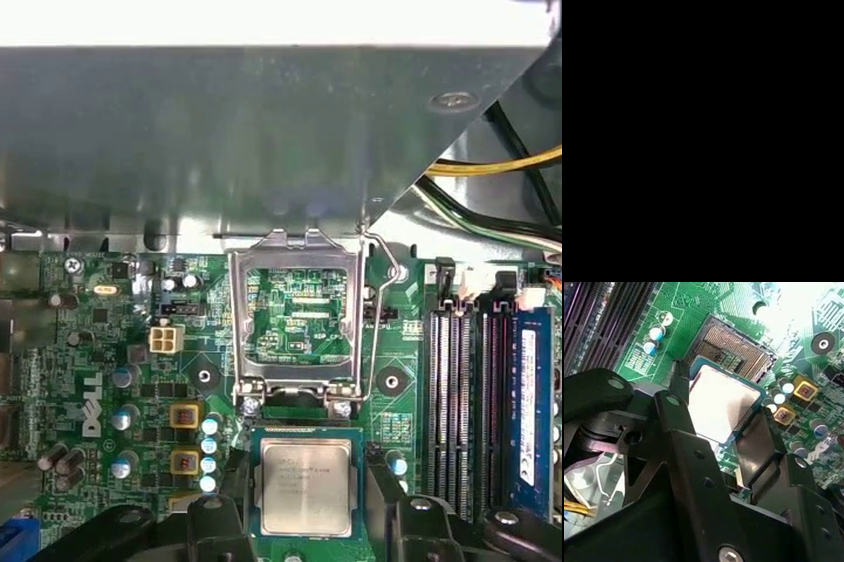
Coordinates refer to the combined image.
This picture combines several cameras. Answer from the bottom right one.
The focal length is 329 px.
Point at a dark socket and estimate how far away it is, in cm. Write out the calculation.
Position in the image: (732, 350)
Endpoints: (696, 336), (764, 376)
Size in the image = sqrt((764 - 696)^2 + (376 - 336)^2) = 79 px
Physical size: about 4.2 cm
Depth = focal length * physical size / size in the image = 329 * 4.2 / 79 = 17.5 cm
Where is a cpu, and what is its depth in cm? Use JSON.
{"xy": [721, 401], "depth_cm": 15.0}
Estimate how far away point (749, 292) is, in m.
0.15
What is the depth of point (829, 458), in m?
0.21
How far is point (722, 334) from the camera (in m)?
0.16
